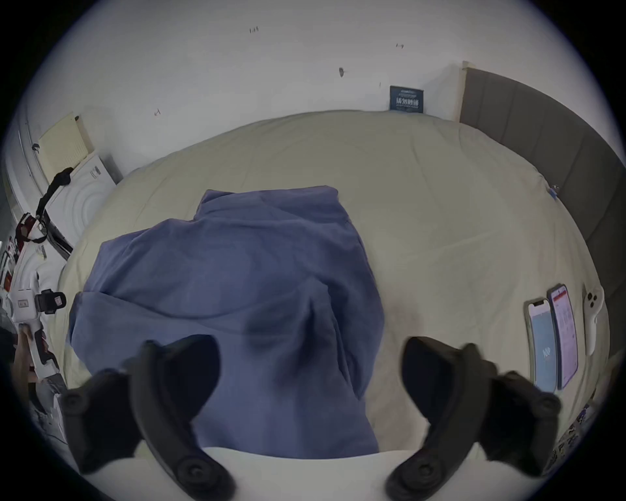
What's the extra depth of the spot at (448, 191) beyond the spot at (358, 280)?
By about 0.066m.

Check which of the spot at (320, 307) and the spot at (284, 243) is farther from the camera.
The spot at (284, 243) sits farther back.

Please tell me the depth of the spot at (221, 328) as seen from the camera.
It's about 0.183m away.

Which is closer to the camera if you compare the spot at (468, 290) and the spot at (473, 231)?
The spot at (468, 290) is nearer the lens.

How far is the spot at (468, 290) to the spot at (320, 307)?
Around 0.163m, point to point.

